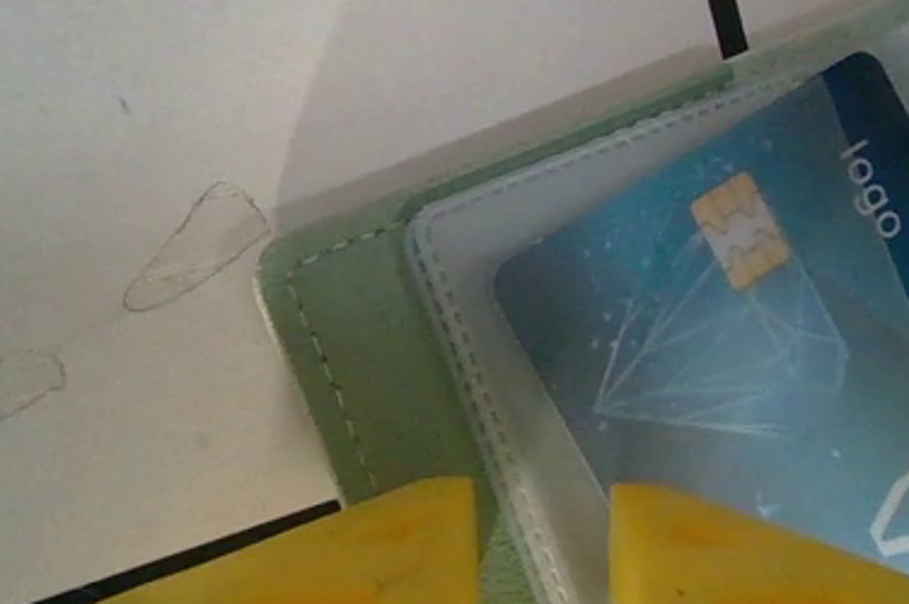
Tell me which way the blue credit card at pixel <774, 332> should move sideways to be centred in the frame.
Left

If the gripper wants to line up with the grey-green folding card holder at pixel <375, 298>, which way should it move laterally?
Left

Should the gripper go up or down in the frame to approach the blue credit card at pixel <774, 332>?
Up

